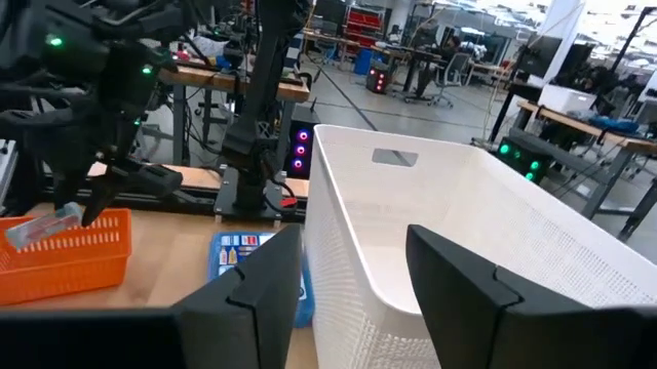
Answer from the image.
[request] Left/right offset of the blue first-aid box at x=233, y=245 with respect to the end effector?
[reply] left 0.145 meters
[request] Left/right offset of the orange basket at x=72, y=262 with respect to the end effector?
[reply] left 0.307 meters
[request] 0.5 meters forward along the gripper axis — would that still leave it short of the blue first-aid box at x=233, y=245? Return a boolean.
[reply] false
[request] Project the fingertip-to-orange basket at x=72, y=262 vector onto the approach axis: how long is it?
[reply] around 0.230 meters
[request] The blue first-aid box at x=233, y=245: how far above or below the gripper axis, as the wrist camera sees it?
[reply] down 0.195 meters
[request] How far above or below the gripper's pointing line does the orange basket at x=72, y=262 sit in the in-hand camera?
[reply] down 0.165 meters
